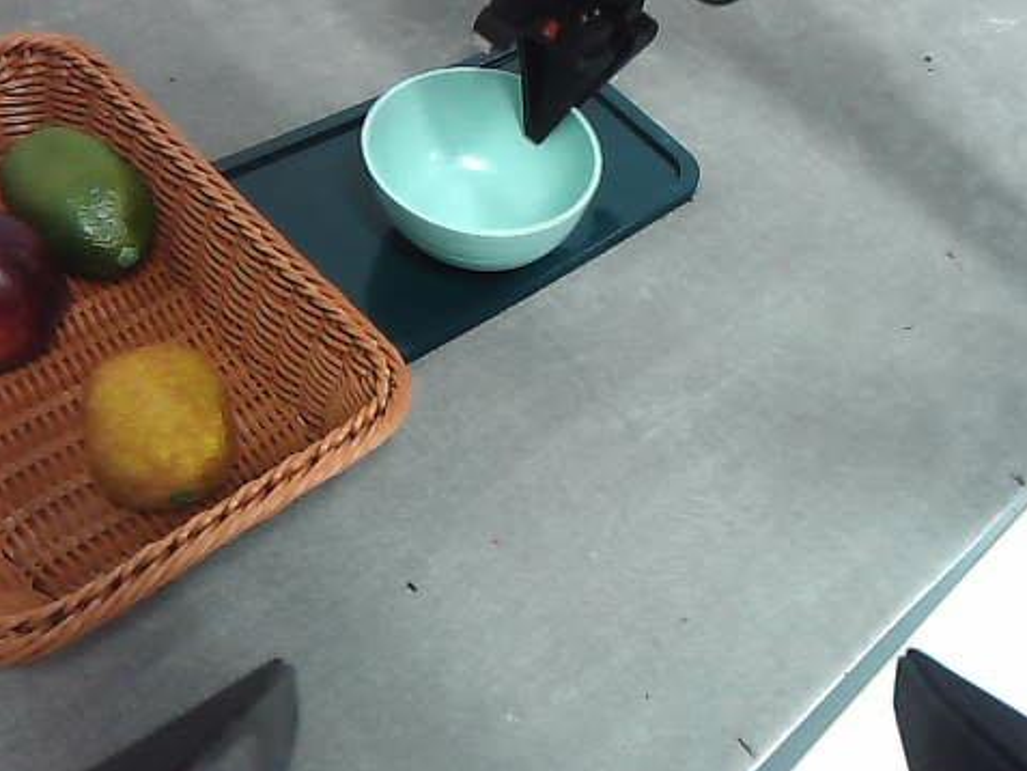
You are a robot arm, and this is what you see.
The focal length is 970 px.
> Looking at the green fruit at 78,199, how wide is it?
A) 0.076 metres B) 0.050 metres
B)
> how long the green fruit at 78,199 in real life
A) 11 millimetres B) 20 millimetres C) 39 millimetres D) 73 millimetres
D)
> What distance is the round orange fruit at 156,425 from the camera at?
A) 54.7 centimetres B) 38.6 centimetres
B)
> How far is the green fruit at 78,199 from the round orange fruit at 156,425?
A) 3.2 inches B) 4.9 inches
B)
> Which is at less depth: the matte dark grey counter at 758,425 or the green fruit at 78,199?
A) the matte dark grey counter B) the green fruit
B)
